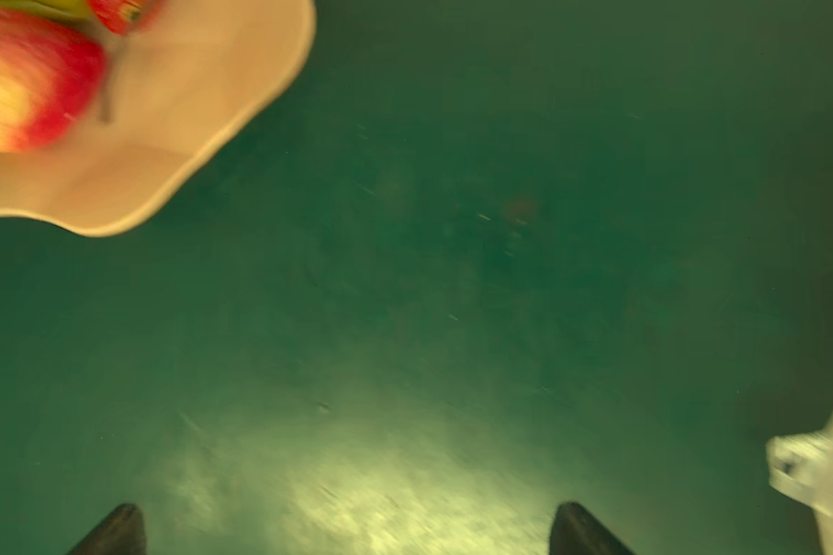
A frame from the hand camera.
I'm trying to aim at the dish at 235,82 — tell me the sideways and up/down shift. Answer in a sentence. The lateral and vertical move bringing the gripper in line with the dish at 235,82 is 4.9 centimetres to the left and 6.5 centimetres up.
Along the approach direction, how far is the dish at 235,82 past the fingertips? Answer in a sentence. The fingertips would come level with the dish at 235,82 after a forward move of 16.9 centimetres.
